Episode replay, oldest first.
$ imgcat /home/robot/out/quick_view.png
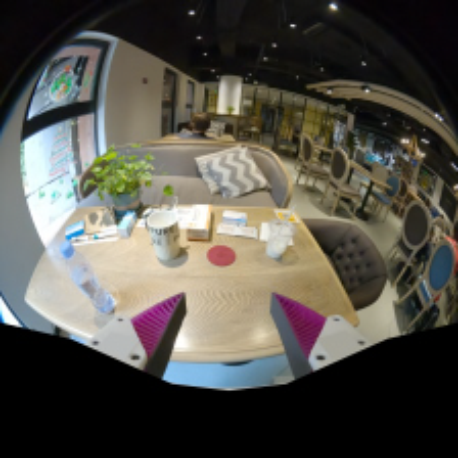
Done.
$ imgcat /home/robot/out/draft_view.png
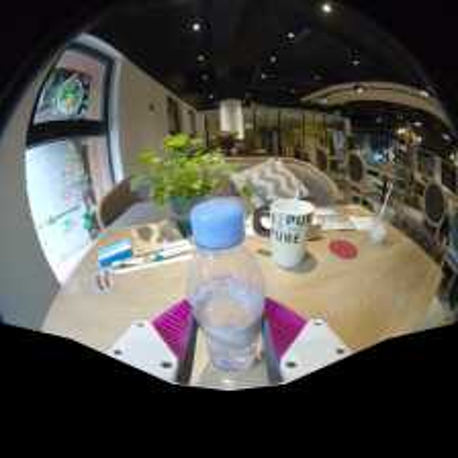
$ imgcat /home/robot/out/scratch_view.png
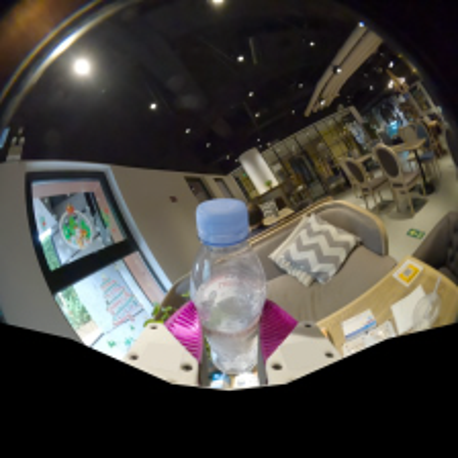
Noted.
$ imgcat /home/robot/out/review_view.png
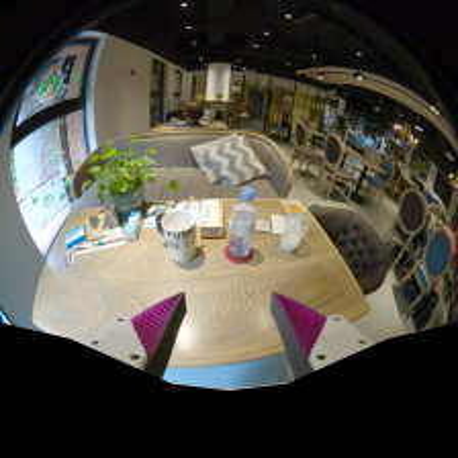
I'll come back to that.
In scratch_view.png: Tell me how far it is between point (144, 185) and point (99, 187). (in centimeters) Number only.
74.5
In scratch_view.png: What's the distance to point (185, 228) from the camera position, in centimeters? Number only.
269.4
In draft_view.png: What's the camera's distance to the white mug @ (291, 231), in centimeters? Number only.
32.9
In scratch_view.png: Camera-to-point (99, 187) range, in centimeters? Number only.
154.2
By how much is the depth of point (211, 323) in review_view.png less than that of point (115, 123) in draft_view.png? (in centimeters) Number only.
90.4
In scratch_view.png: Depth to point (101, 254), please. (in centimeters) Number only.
128.4
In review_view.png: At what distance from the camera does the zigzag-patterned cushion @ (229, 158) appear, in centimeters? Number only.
130.2
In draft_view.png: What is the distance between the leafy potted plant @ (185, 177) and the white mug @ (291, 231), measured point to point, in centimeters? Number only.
31.4
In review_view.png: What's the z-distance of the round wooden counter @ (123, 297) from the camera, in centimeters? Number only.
38.6
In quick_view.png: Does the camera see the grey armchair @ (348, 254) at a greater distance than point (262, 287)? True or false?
true
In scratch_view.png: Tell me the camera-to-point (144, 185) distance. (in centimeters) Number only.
222.5
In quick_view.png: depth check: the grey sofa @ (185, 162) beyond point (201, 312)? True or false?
true
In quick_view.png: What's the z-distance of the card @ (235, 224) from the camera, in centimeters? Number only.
68.9
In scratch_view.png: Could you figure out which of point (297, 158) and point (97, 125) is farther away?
point (297, 158)
